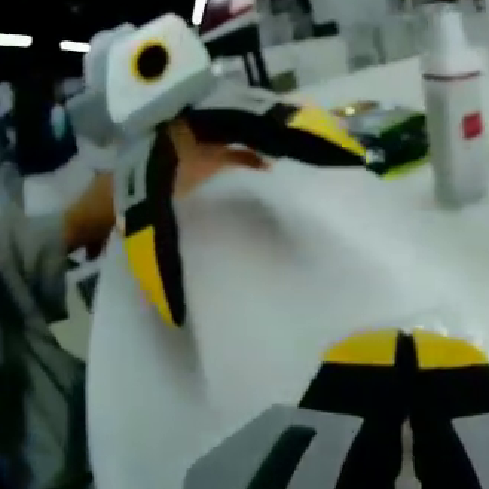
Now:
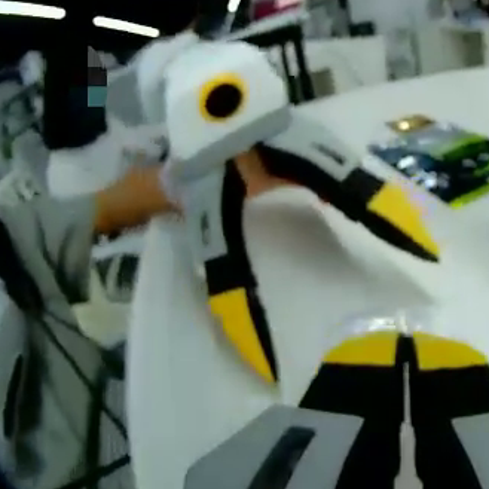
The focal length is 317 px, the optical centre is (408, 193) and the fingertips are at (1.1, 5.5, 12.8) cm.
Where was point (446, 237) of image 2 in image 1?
[377, 208]
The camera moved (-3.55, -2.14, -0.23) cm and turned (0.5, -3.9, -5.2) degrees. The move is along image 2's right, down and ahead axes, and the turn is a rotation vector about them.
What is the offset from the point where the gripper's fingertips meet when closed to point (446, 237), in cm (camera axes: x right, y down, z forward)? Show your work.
In image 1: (377, 208)
Lens distortion: small
Without the rotation = (377, 208) rotated by (-0.5, 3.9, 5.2) degrees = (397, 209)
Shift in x = 397 - 446 = -49 px
Pixels from centre = 397 - 408 = -11 px
Depth = (focal length * move right - pixels from centre * move ahead) / shift = (317 * (-3.55) - (-11) * (-0.23)) / (-49) = (-1125.35 - 2.53) / (-49) = -1127.88 / (-49) = 23.0 cm
Right of the camera = (x - centre x) * depth / focal length = (446 - 408) * 23.0 / 317 = 2.8 cm
Down from the camera = (y - centre y) * depth / focal length = (237 - 193) * 23.0 / 317 = 3.2 cm
Offset = (right, down, depth) - fingertips = (2.8, 3.2, 23.0) - (1.1, 5.5, 12.8) = (1.7, -2.3, 10.2) cm
Is that point where the fingertips would close? no
